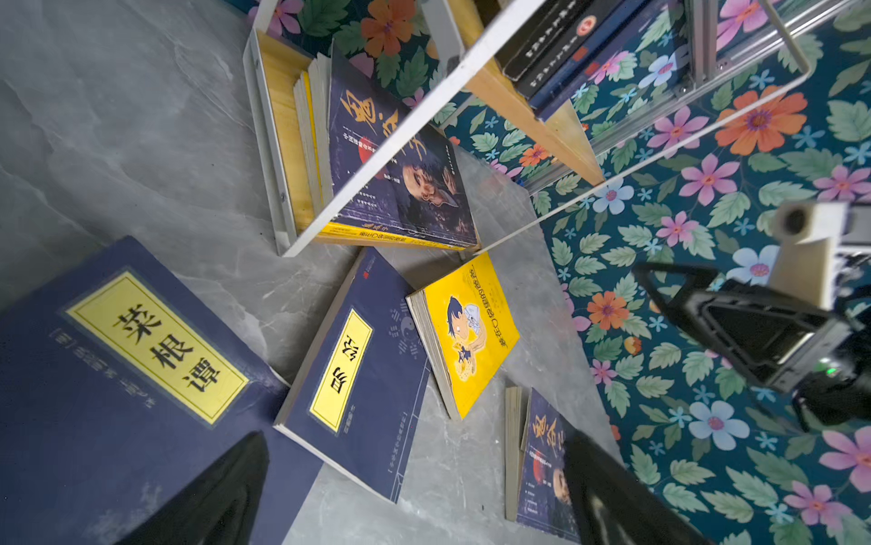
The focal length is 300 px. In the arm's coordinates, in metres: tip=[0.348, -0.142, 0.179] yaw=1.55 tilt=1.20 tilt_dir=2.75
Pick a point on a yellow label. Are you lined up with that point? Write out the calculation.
Yellow label: pixel (122, 313)
Spot straight below the gripper: (238, 475)
Gap right in the picture ~ -0.087 m
Gap up in the picture ~ 0.068 m
Picture right, in the arm's axes = (cos(yaw), sin(yaw)) = (cos(1.55), sin(1.55)) = (0.021, 1.000)
Picture up, in the arm's axes = (-sin(yaw), cos(yaw)) = (-1.000, 0.021)
Move = gap right * picture right + gap up * picture up = -0.087 * (0.021, 1.000) + 0.068 * (-1.000, 0.021) = (-0.070, -0.086) m
New position = tip + move = (0.348, -0.142) + (-0.070, -0.086) = (0.278, -0.228) m
Length of the move = sqrt((-0.070)**2 + (-0.086)**2) = 0.111 m
Lined up (within 0.02 m)? 0.111 >= 0.02, so no
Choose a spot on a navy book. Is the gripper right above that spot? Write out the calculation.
Navy book: pixel (349, 411)
Spot straight below the gripper: (238, 475)
Gap right in the picture ~ 0.064 m
Gap up in the picture ~ 0.040 m
Picture right, in the arm's axes = (cos(yaw), sin(yaw)) = (cos(1.55), sin(1.55)) = (0.021, 1.000)
Picture up, in the arm's axes = (-sin(yaw), cos(yaw)) = (-1.000, 0.021)
Move = gap right * picture right + gap up * picture up = 0.064 * (0.021, 1.000) + 0.040 * (-1.000, 0.021) = (-0.039, 0.065) m
New position = tip + move = (0.348, -0.142) + (-0.039, 0.065) = (0.309, -0.077) m
Length of the move = sqrt((-0.039)**2 + 0.065**2) = 0.076 m
Lined up (within 0.02 m)? 0.076 >= 0.02, so no
